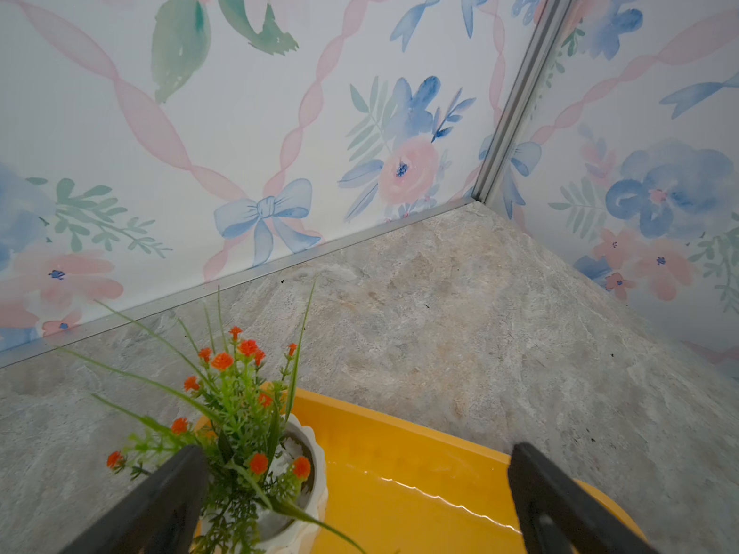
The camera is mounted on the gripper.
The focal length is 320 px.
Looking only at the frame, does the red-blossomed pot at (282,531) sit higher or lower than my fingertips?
lower
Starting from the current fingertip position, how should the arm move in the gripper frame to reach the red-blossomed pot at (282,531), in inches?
1.9 inches to the left, then 5.5 inches down, then 2.0 inches forward
